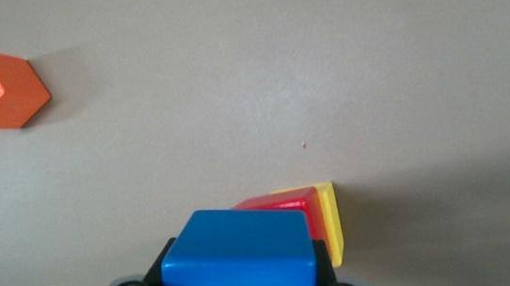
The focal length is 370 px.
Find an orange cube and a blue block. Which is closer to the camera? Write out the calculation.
Orange cube: pixel (6, 90), depth: about 30.7 cm
Blue block: pixel (238, 269), depth: about 11.8 cm
Compare the depths: 11.8 < 30.7
Answer: blue block
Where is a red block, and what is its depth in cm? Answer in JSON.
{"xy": [302, 200], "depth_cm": 20.6}
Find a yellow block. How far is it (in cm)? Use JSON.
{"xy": [324, 188], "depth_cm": 26.2}
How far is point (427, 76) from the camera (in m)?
0.27
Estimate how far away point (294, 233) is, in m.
0.14
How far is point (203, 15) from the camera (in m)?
0.31
